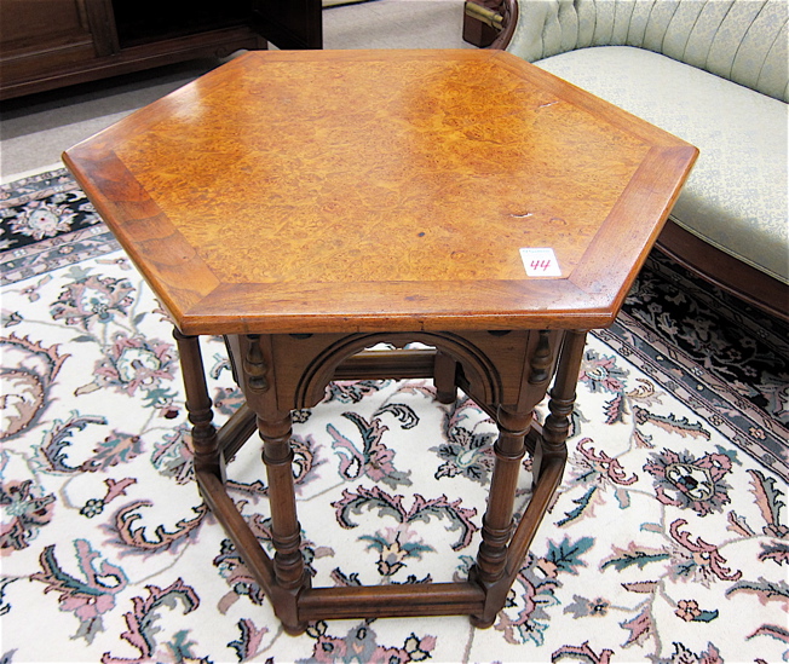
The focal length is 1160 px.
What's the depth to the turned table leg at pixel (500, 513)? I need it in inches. 67.2
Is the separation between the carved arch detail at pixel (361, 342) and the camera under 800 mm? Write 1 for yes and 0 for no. 0
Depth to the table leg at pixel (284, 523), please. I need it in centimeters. 169.1
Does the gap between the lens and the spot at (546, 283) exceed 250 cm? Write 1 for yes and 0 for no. 0
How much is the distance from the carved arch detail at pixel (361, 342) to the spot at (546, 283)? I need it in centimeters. 25.4
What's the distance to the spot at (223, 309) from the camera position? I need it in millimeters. 1433
